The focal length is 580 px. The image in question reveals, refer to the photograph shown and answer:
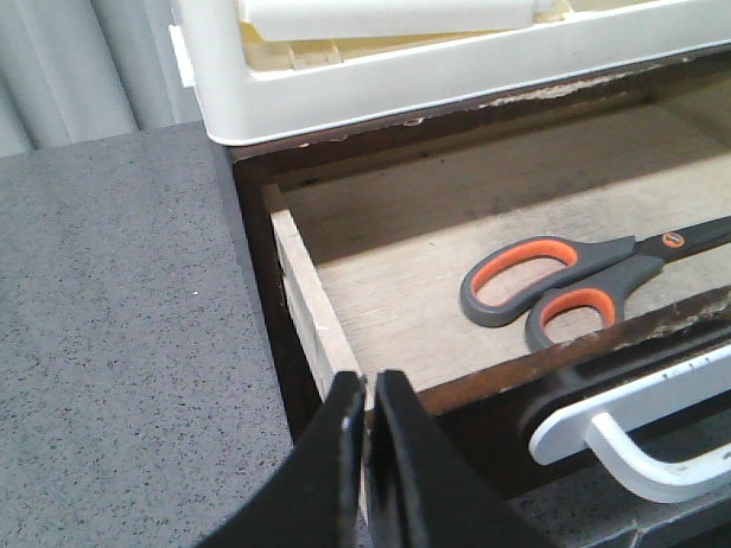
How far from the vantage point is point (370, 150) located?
0.263 m

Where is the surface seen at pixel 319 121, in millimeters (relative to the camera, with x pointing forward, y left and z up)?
(255, 20, 67)

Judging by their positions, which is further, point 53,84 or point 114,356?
point 53,84

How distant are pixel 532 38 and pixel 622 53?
0.056 m

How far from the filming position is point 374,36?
0.798 ft

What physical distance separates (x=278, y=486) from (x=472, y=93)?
9.28 inches

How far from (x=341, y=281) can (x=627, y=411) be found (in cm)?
15.4

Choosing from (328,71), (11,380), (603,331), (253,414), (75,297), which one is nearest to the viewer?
(603,331)

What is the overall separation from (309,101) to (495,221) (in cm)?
14.3

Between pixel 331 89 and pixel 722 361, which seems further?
pixel 331 89

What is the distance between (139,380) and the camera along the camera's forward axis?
0.430 metres

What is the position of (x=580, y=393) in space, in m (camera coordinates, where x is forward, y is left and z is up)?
(0.193, -0.070, -0.039)

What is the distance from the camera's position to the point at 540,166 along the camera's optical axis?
379 mm

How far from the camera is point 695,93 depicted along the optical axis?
1.307 ft

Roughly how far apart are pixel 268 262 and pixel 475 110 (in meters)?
0.121

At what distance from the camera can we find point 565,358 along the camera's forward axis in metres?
0.182

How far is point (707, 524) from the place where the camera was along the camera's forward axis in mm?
328

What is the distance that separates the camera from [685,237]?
31.0cm

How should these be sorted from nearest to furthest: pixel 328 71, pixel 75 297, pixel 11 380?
1. pixel 328 71
2. pixel 11 380
3. pixel 75 297

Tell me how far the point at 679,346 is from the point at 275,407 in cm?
27.4

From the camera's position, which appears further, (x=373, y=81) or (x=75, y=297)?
(x=75, y=297)

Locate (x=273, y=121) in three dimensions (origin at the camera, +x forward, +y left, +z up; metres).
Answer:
(0.248, 0.039, 0.065)

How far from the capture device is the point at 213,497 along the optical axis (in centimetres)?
36.0
